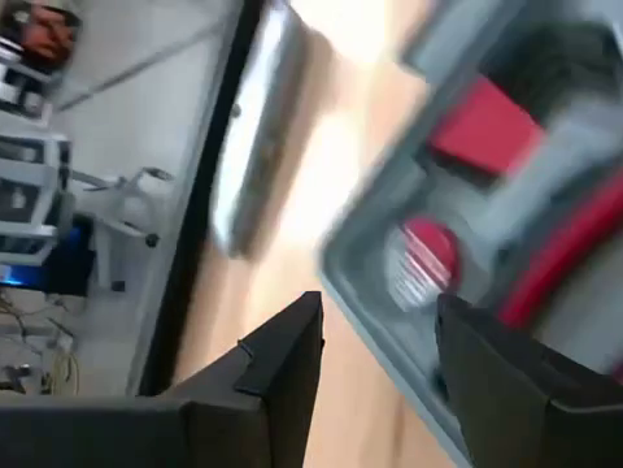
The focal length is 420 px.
The camera is separated from pixel (413, 414) by 145 mm.
Pixel (426, 124) appears at a camera distance of 151 mm.
Of pixel (601, 199) and pixel (518, 22), the lower depth value goes to pixel (601, 199).
From pixel (278, 230) to pixel (227, 269) it is 46 mm.
Comparing pixel (278, 230) and pixel (91, 312), the smaller distance from the camera belongs to pixel (278, 230).
Relative to the camera, pixel (227, 269) sits at a depth of 248 mm.
